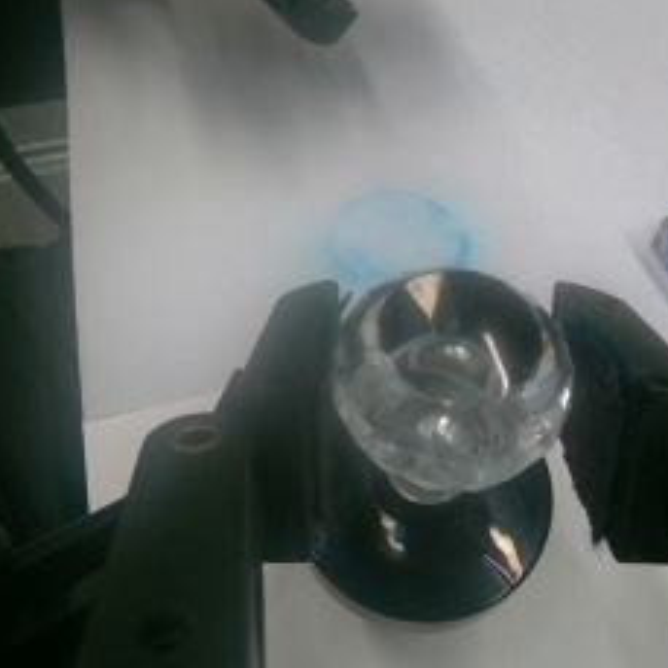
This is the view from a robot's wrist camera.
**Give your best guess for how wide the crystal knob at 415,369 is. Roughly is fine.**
3 cm wide.

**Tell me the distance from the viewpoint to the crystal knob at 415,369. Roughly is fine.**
9 cm or so.

